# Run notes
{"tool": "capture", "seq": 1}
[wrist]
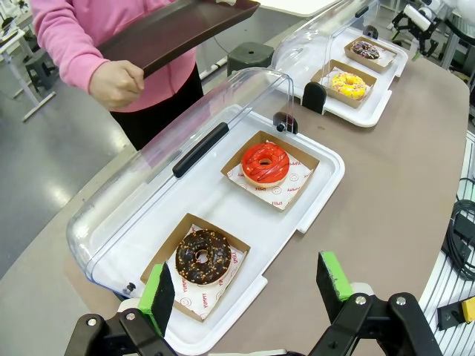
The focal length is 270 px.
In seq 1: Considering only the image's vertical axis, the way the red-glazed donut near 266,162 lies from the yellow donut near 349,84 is down.
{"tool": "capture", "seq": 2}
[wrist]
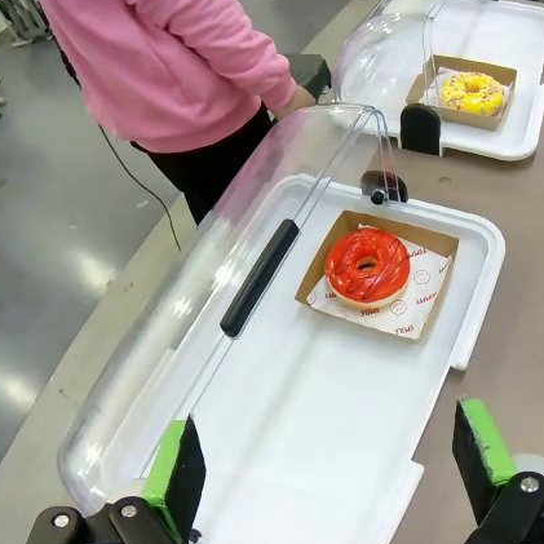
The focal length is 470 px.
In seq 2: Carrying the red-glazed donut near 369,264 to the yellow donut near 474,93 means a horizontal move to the right in the frame.
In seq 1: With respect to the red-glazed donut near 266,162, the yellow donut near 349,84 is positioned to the right in the frame.
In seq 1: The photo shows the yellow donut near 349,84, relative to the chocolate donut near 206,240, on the right.
